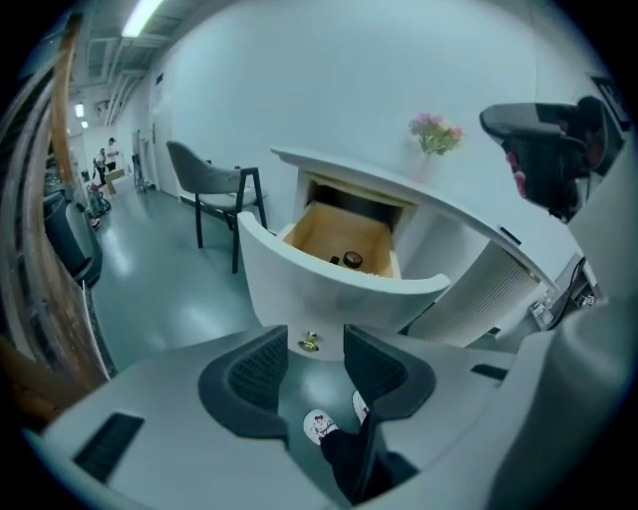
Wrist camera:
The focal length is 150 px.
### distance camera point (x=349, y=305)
13.2 cm.

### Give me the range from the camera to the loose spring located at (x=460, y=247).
Can't see any loose spring.

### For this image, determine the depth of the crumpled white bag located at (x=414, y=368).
Not found.

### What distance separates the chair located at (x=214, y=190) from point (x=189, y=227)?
102.8 cm.

